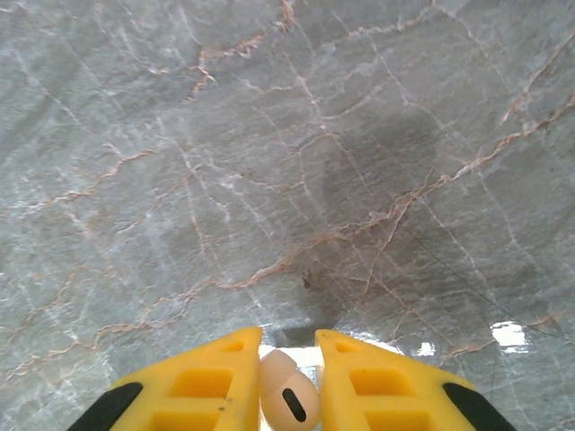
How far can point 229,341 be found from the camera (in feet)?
0.266

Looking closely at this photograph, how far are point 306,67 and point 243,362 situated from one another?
0.263 feet

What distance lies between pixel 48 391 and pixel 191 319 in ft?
0.271

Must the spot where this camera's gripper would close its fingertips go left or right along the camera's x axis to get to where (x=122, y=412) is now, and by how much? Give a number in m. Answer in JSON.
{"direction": "left", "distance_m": 0.027}

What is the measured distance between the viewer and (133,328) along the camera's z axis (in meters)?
0.133

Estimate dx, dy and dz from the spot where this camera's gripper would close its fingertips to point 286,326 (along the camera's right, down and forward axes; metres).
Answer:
(-0.002, 0.003, 0.024)

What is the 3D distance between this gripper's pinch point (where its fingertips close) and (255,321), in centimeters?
2.9

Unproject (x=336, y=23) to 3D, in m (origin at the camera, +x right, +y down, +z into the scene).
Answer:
(0.013, -0.053, 0.098)

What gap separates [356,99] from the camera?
0.100 m

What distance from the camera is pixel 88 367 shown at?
0.467ft

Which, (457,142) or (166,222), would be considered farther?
(166,222)

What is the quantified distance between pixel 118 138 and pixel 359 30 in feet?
0.284

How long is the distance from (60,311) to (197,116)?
9.9cm

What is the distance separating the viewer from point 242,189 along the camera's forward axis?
113 millimetres

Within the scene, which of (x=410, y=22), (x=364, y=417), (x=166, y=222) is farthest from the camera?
(x=166, y=222)

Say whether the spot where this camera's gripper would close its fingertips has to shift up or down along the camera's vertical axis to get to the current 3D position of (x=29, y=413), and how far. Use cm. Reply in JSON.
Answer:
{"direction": "down", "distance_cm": 5.4}

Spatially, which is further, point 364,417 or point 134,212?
point 134,212

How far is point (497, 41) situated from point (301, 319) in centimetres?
9.7

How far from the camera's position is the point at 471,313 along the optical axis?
10.2 centimetres

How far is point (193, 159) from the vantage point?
116 mm

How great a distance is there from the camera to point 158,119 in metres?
0.116

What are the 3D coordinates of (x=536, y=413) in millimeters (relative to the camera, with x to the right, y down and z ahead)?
(72, 59, 102)

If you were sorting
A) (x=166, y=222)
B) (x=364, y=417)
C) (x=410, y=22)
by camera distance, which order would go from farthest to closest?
(x=166, y=222)
(x=410, y=22)
(x=364, y=417)

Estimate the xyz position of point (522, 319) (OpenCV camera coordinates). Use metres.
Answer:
(0.065, 0.030, 0.098)

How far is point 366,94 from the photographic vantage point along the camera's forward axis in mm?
99
